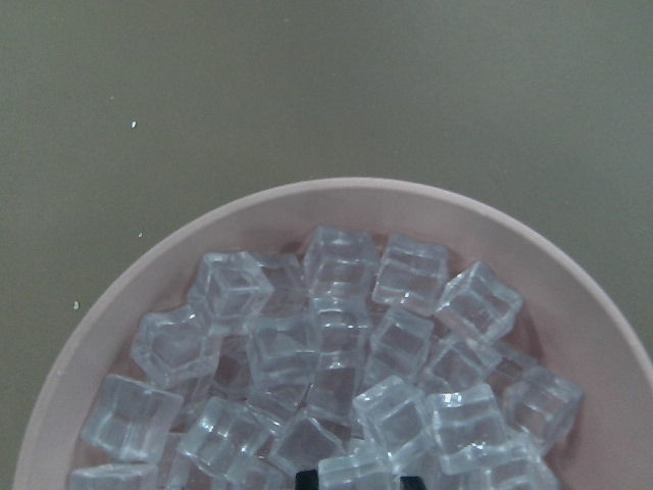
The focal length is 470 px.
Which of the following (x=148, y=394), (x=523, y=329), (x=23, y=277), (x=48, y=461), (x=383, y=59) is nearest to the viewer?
(x=48, y=461)

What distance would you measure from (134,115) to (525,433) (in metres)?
0.240

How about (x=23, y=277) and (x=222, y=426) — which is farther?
(x=23, y=277)

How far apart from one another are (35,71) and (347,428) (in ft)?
0.809

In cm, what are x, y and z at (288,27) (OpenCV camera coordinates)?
(-2.2, -12.4, 26.7)

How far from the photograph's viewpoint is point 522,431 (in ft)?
0.587

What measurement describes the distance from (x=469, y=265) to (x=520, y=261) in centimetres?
1.9

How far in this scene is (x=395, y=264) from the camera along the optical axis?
0.614ft

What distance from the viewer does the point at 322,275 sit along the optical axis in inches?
7.37

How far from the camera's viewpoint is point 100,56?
260 mm

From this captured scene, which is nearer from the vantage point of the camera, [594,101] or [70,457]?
[70,457]

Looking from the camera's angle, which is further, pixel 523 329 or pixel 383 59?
pixel 383 59

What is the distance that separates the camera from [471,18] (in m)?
0.272

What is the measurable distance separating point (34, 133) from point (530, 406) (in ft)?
0.896

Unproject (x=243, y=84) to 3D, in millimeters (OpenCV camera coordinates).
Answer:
(-46, -90, 261)

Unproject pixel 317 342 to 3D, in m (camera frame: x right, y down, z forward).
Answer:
(-0.004, 0.037, 0.186)

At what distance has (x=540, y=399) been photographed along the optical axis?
0.182 meters

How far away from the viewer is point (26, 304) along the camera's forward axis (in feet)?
0.780

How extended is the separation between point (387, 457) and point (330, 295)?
0.062 m

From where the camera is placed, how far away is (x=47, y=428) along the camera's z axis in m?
0.138

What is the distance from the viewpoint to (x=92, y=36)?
0.262 metres

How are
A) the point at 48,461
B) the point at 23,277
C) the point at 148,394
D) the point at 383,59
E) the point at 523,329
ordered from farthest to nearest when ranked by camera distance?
1. the point at 383,59
2. the point at 23,277
3. the point at 523,329
4. the point at 148,394
5. the point at 48,461
